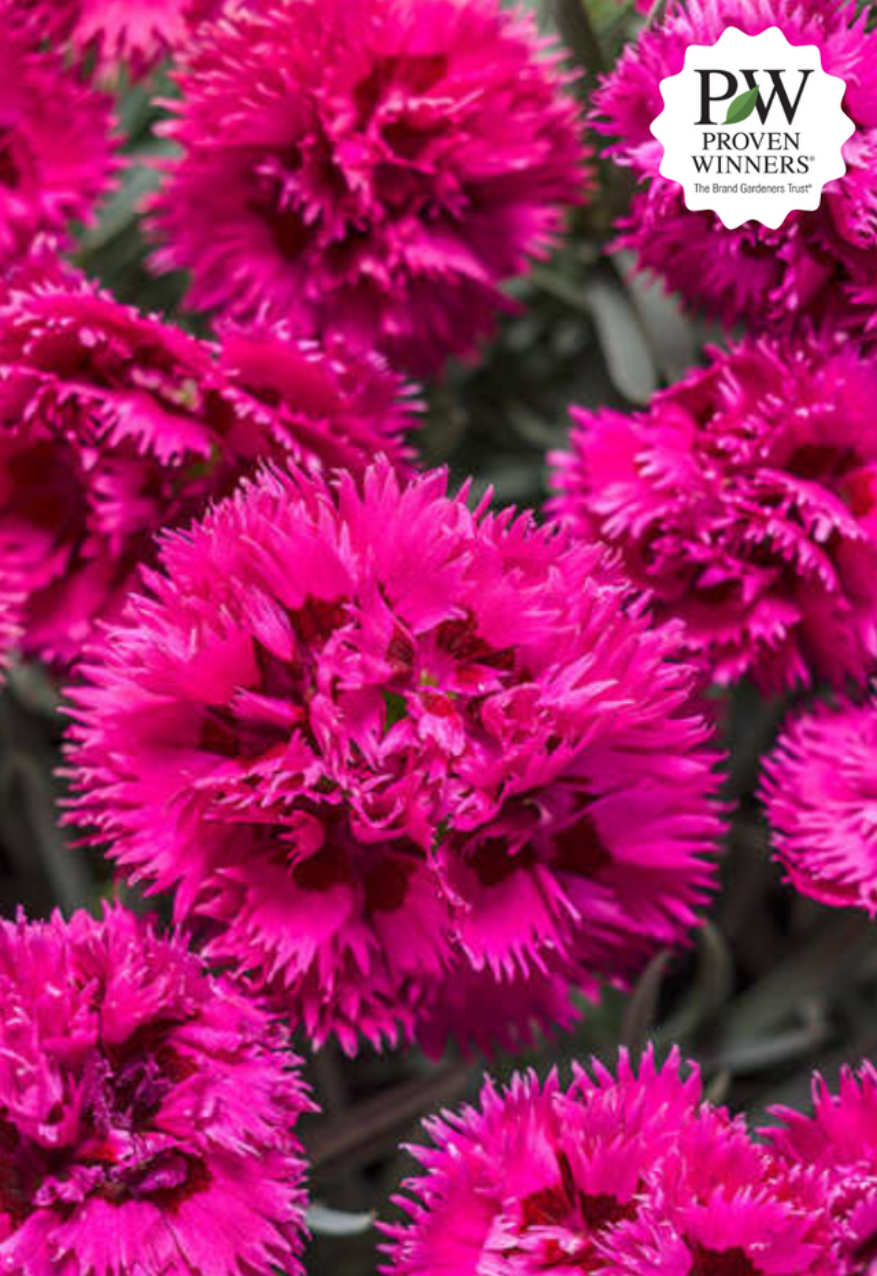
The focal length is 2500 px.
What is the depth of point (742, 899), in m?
0.214
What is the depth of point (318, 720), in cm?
15.0
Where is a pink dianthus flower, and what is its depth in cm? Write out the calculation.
Pixel: (400, 759)
Edge pixels: (110, 633), (707, 886)
Size in pixels = √((707 - 110)² + (886 - 633)²) = 648 px
True size ≈ 4.0 cm
Distance = focal length × true size / size in pixels = 2500 × 4.0 / 648 = 15.4 cm
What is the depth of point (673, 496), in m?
0.170
